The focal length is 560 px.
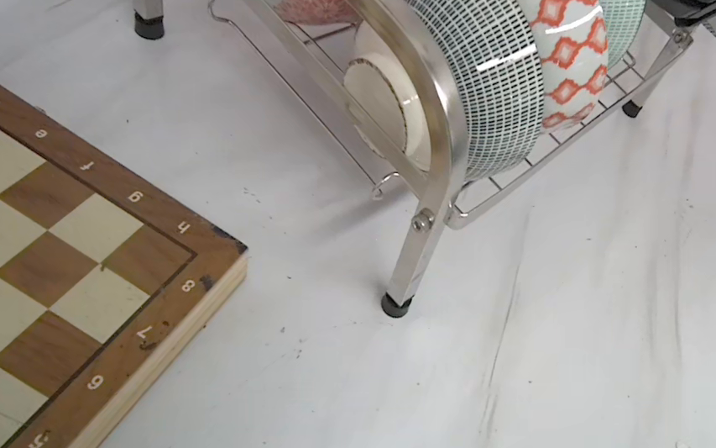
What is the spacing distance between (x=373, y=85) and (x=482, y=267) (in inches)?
5.60

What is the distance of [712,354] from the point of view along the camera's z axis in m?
0.355

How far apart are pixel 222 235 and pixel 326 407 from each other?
0.094 metres

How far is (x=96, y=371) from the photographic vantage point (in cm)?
25.7

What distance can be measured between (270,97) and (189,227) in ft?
0.425

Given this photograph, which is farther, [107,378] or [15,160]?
[15,160]

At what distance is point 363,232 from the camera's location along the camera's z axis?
355 mm

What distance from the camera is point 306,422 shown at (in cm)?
28.9

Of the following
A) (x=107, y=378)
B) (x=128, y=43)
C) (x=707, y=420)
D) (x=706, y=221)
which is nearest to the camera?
(x=107, y=378)

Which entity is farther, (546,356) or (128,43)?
(128,43)

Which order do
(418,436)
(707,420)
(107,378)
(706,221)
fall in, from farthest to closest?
1. (706,221)
2. (707,420)
3. (418,436)
4. (107,378)

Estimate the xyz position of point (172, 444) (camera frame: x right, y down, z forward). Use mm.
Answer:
(-78, 92, 275)

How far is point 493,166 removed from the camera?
28.4 cm

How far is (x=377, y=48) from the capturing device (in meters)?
0.270

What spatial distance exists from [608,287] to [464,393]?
138 mm

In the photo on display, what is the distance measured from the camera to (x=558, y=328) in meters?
0.344

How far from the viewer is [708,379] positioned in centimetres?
34.4

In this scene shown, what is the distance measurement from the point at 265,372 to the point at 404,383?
71mm

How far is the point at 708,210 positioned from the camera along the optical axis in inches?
17.17

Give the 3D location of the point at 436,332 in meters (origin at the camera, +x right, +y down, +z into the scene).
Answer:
(0.048, 0.059, 0.328)

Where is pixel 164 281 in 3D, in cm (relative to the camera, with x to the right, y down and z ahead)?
(-8.2, 2.5, 28.2)

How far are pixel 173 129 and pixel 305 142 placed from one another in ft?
0.241

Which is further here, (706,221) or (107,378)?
(706,221)
